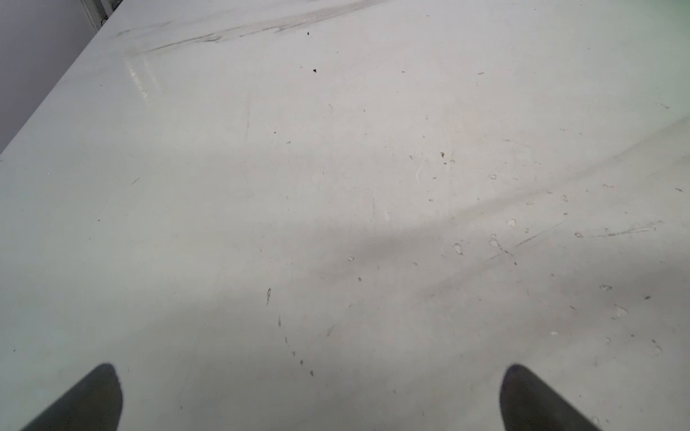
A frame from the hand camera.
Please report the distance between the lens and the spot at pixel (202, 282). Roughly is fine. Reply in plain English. The depth is 7 inches.
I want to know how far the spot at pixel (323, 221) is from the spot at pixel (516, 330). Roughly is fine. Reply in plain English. Estimated: 4 inches.
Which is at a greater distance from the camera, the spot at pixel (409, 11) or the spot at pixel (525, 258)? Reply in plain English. The farther one is the spot at pixel (409, 11).
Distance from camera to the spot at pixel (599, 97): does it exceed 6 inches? yes
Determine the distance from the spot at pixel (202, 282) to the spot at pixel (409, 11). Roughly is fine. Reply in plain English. It comes to 11 inches.
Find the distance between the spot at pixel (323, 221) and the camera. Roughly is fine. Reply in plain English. About 8 inches from the camera.
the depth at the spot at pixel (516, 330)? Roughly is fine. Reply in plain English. About 7 inches from the camera.
